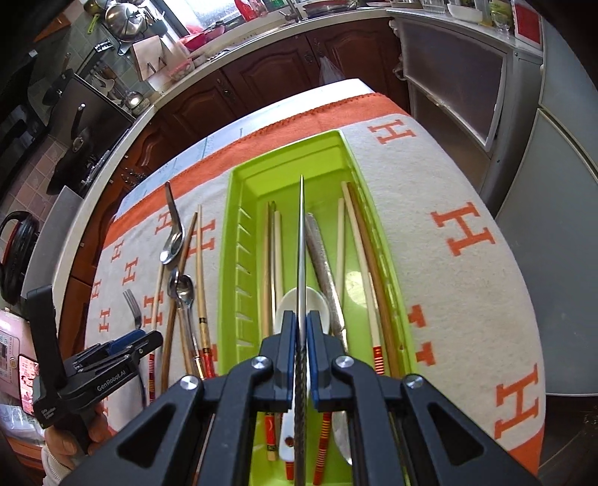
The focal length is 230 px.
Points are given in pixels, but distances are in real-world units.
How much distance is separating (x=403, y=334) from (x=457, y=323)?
0.205ft

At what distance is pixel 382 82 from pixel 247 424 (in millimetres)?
1137

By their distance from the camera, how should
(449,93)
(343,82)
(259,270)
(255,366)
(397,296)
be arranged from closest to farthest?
(255,366), (397,296), (259,270), (343,82), (449,93)

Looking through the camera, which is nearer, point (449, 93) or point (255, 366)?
point (255, 366)

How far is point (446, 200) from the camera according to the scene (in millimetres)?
171

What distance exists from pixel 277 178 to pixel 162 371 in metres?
0.245

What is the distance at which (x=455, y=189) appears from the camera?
0.171m

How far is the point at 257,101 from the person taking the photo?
80.8 cm

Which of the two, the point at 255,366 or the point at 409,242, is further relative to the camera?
the point at 409,242

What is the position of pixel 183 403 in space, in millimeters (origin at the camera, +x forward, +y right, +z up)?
(54, -37, -46)

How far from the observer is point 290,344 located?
3.64 inches

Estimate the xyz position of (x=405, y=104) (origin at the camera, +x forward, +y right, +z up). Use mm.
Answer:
(828, 504, 732)

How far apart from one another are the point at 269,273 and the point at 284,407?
13.7 centimetres

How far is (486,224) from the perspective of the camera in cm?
14.7

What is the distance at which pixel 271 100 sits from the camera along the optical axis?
0.812 metres

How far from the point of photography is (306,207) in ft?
0.716

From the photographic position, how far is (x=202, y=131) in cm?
88.8
